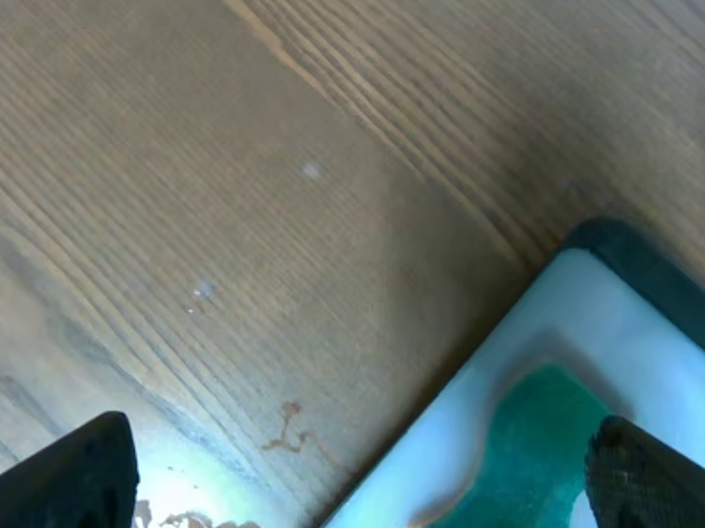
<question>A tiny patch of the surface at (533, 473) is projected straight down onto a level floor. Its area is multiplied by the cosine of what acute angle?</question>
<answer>9 degrees</answer>
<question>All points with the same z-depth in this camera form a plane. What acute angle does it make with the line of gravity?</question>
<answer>78 degrees</answer>
